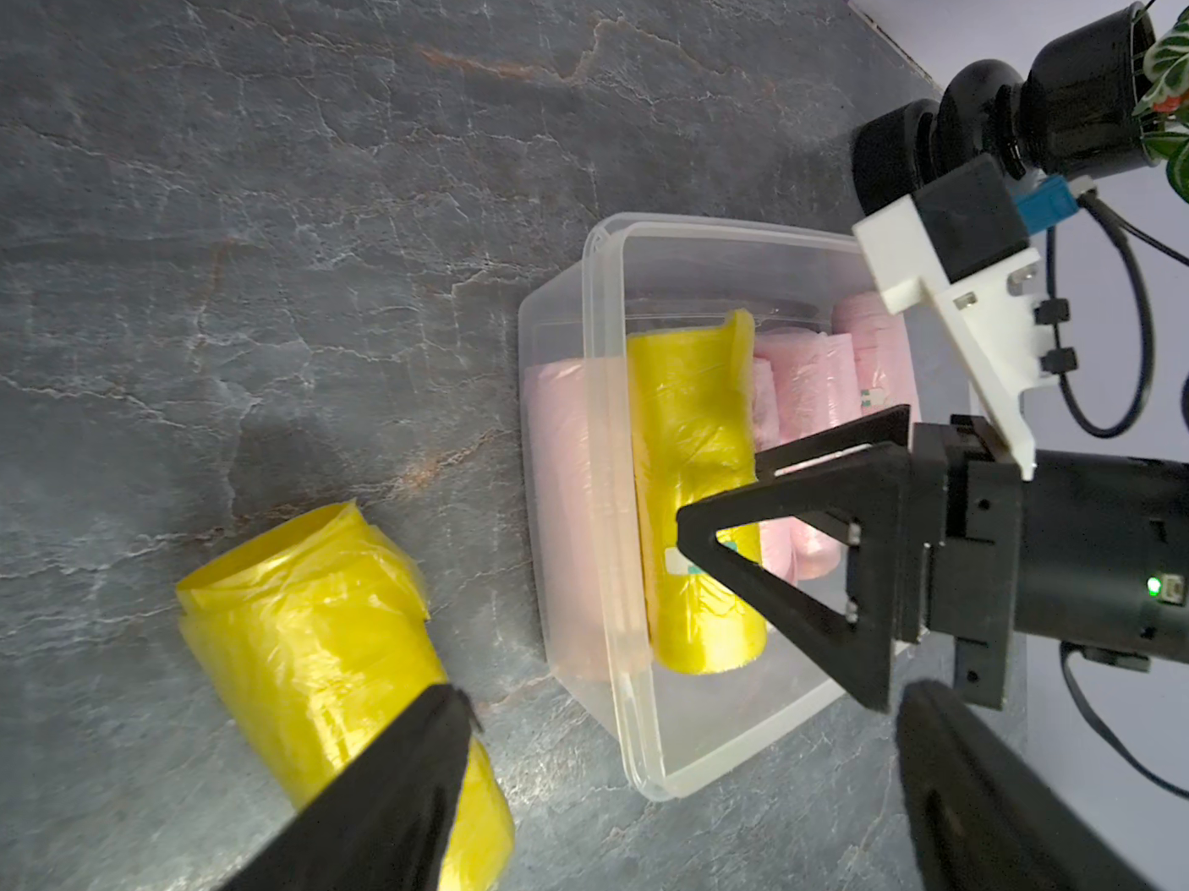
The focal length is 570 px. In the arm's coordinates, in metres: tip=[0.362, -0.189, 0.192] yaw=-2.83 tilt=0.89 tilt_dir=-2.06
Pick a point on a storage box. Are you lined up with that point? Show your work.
Storage box: at (642, 696)
Spot straight below the gripper: (409, 581)
Offset right in the image: about 0.058 m
Offset up in the image: about -0.035 m
Image right, in the arm's axes = (cos(yaw), sin(yaw)) = (cos(-2.83), sin(-2.83)) = (-0.952, -0.307)
Image up, in the arm's axes = (-sin(yaw), cos(yaw)) = (0.307, -0.952)
Move = offset right * image right + offset up * image up = 0.058 * (-0.952, -0.307) + (-0.035) * (0.307, -0.952) = (-0.066, 0.016) m
Goal = tip + move = (0.362, -0.189) + (-0.066, 0.016) = (0.296, -0.173) m
Distance to move = sqrt((-0.066)^2 + 0.016^2) = 0.068 m
Lined up (within 0.02 m)? 0.068 >= 0.02, so no
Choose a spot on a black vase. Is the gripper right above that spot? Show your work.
Black vase: at (1059, 121)
Spot straight below the gripper: (409, 581)
Offset right in the image: about 0.337 m
Offset up in the image: about 0.231 m
Image right, in the arm's axes = (cos(yaw), sin(yaw)) = (cos(-2.83), sin(-2.83)) = (-0.952, -0.307)
Image up, in the arm's axes = (-sin(yaw), cos(yaw)) = (0.307, -0.952)
Move = offset right * image right + offset up * image up = 0.337 * (-0.952, -0.307) + 0.231 * (0.307, -0.952) = (-0.250, -0.323) m
Goal = tip + move = (0.362, -0.189) + (-0.250, -0.323) = (0.112, -0.512) m
Distance to move = sqrt((-0.250)^2 + (-0.323)^2) = 0.408 m
Lined up (within 0.02 m)? 0.408 >= 0.02, so no
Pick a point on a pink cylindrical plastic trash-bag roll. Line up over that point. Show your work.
Pink cylindrical plastic trash-bag roll: at (816, 379)
Spot straight below the gripper: (409, 581)
Offset right in the image: about 0.213 m
Offset up in the image: about 0.080 m
Image right, in the arm's axes = (cos(yaw), sin(yaw)) = (cos(-2.83), sin(-2.83)) = (-0.952, -0.307)
Image up, in the arm's axes = (-sin(yaw), cos(yaw)) = (0.307, -0.952)
Move = offset right * image right + offset up * image up = 0.213 * (-0.952, -0.307) + 0.080 * (0.307, -0.952) = (-0.178, -0.142) m
Goal = tip + move = (0.362, -0.189) + (-0.178, -0.142) = (0.184, -0.331) m
Distance to move = sqrt((-0.178)^2 + (-0.142)^2) = 0.228 m
Lined up before the move (within 0.02 m)? 0.228 >= 0.02, so no
